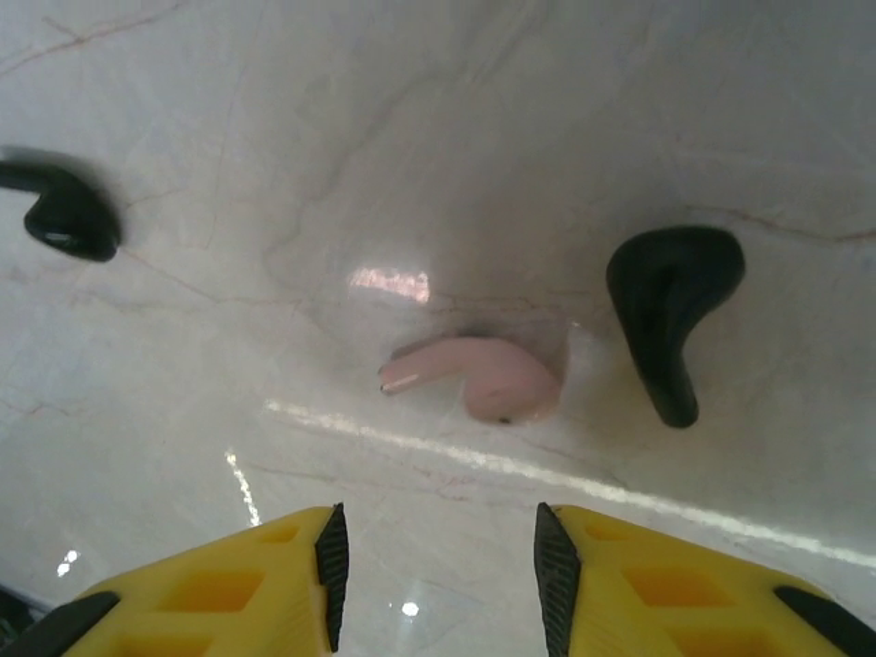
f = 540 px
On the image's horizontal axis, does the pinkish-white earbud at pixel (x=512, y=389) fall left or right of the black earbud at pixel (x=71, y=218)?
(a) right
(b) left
a
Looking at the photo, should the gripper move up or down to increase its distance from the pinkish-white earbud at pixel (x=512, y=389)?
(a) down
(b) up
a
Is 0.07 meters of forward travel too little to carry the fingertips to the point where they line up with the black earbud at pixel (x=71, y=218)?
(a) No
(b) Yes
a
